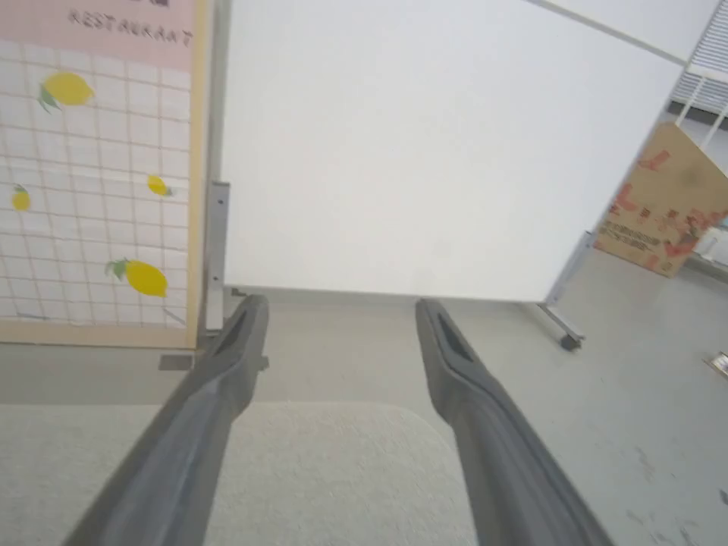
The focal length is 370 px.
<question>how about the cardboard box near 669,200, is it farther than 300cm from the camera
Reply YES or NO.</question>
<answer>NO</answer>
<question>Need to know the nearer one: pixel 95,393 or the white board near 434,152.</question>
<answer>pixel 95,393</answer>
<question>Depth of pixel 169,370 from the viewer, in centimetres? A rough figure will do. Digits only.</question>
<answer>81</answer>
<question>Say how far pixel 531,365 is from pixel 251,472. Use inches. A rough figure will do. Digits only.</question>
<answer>42</answer>
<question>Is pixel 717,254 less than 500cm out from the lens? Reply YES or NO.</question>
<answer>YES</answer>
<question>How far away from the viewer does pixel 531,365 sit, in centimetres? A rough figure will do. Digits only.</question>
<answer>119</answer>
